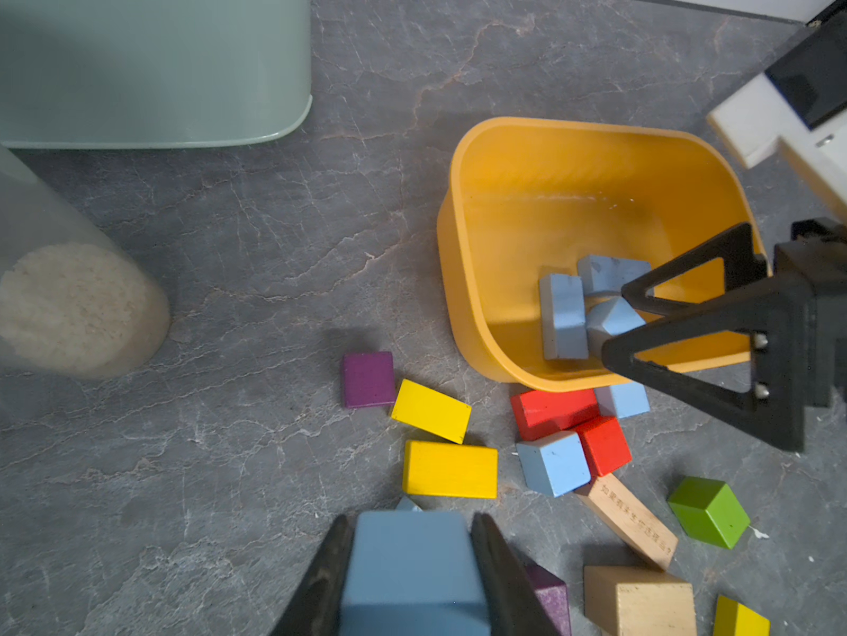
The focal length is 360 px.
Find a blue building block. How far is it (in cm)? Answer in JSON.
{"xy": [554, 465], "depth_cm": 22.2}
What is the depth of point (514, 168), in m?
0.265
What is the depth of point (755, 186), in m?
0.386
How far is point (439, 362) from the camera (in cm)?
25.0
